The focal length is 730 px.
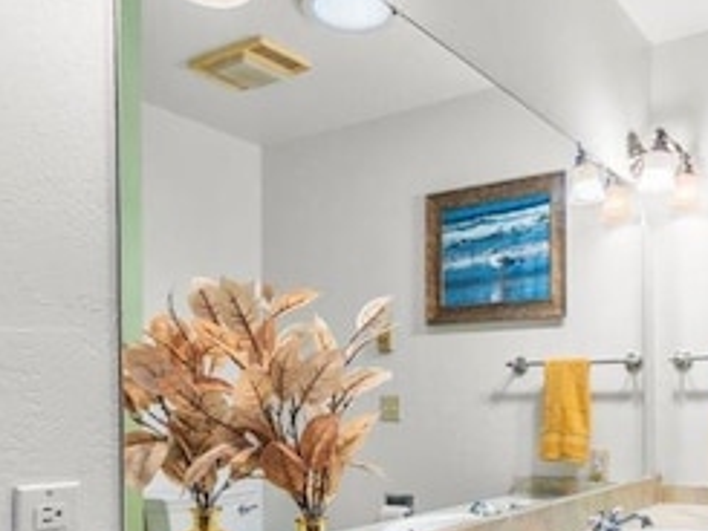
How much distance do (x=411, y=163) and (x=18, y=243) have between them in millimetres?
882

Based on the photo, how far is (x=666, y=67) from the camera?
257 centimetres

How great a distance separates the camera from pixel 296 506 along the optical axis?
1014mm

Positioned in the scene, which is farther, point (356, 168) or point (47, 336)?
point (356, 168)

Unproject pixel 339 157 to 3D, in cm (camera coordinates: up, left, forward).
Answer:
(19, 1, 144)

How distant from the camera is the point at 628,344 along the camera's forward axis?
87.2 inches

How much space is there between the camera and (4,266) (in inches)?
35.4

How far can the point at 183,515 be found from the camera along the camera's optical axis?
1013mm

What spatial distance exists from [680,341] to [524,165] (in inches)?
36.2

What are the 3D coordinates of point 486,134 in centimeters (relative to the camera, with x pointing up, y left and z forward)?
(30, -34, 182)

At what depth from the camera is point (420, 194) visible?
162cm

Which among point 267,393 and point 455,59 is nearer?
point 267,393

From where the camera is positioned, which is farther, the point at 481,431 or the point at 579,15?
the point at 579,15

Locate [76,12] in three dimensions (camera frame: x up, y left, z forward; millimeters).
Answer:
(279, 303, 1012)

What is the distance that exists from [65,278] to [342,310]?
51 cm

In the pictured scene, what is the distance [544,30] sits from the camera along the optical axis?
2012mm

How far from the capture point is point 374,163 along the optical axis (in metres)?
1.51

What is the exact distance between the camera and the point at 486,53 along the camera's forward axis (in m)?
1.78

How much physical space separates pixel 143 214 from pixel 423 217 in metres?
0.71

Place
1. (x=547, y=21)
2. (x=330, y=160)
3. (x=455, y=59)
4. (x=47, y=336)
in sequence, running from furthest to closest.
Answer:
1. (x=547, y=21)
2. (x=455, y=59)
3. (x=330, y=160)
4. (x=47, y=336)

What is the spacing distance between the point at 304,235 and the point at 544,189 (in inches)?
35.9

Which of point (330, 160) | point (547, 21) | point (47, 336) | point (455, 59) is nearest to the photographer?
point (47, 336)

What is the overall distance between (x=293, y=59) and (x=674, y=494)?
6.00 feet
